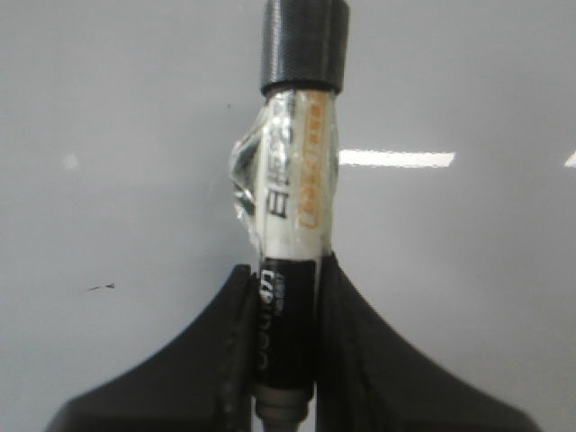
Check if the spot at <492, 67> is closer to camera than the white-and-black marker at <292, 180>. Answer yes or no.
no
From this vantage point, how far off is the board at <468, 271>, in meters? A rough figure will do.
0.16 meters
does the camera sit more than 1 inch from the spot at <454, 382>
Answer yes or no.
yes
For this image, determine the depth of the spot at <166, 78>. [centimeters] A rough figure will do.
15 centimeters
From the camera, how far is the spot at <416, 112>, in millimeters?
159 millimeters
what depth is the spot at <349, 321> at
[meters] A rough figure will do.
0.09 meters
